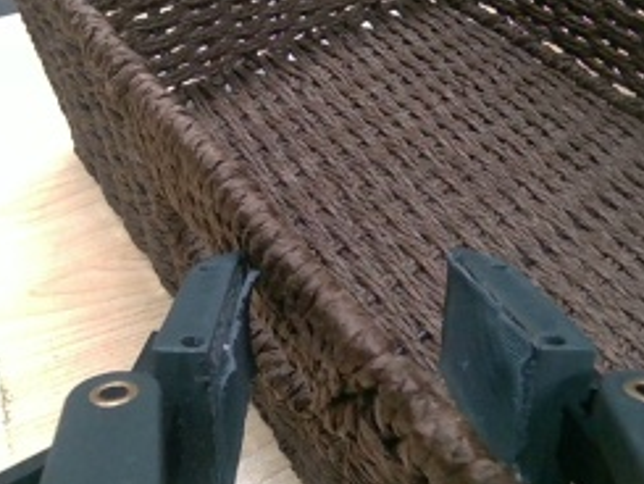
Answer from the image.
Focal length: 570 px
Q: Estimate the real-world distance between the spot at pixel <53, 361> and the basket at pixel <524, 148>. Tell me briefly.
A: They're about 23 cm apart.
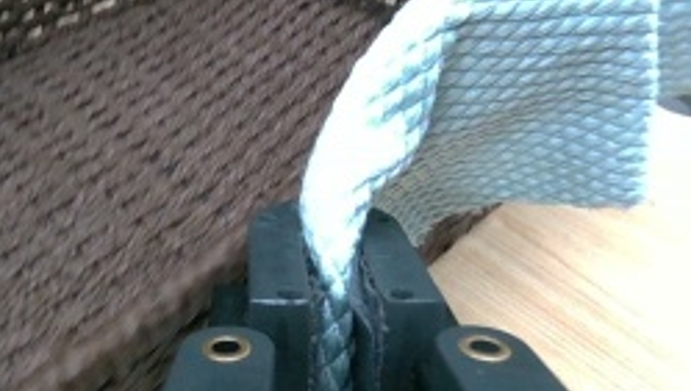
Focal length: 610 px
Q: Estimate the real-world distance between the spot at pixel <251, 381> and the pale blue ribbed cloth at pixel <542, 62>. Tell me briefly.
A: They're about 6 cm apart.
